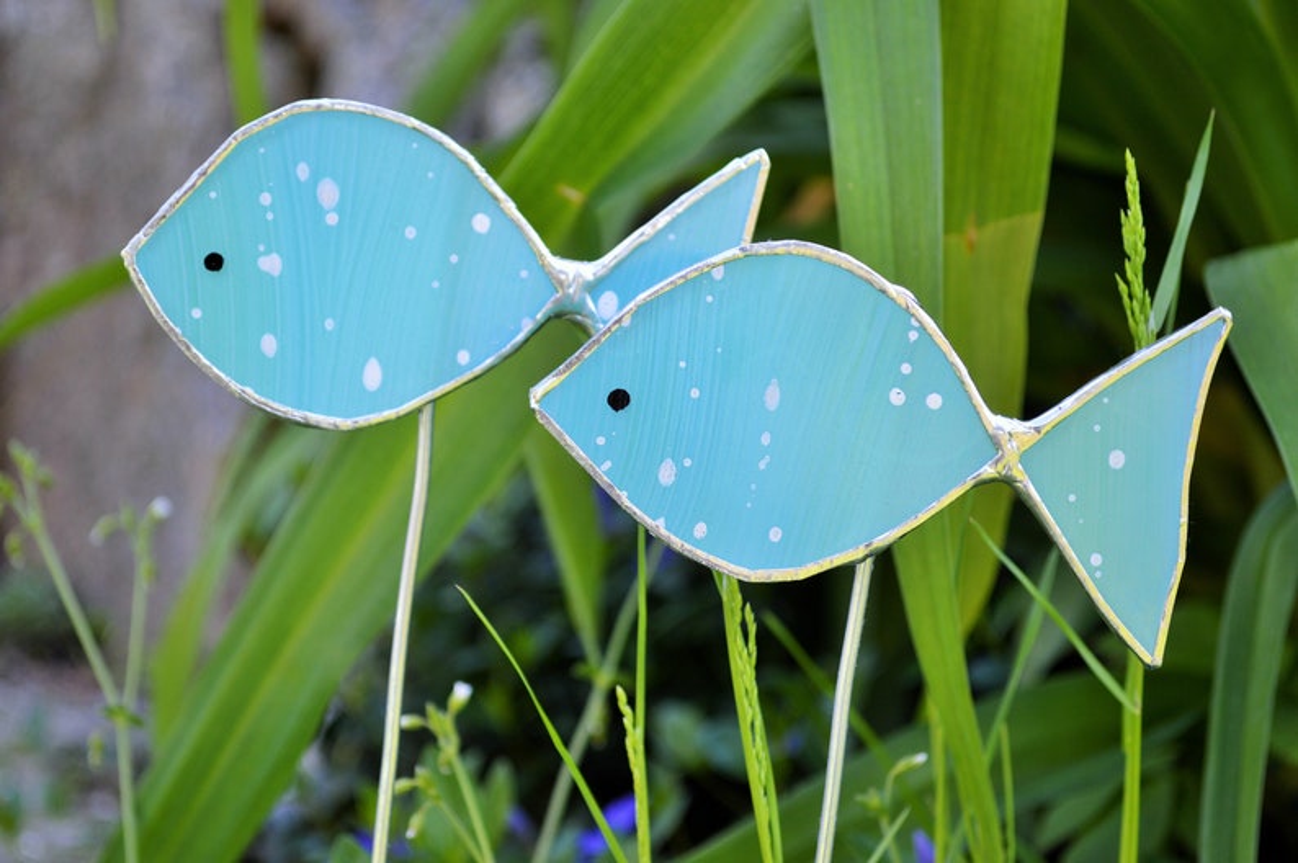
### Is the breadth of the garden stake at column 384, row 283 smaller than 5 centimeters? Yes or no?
no

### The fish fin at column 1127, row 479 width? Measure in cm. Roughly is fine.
3 centimeters

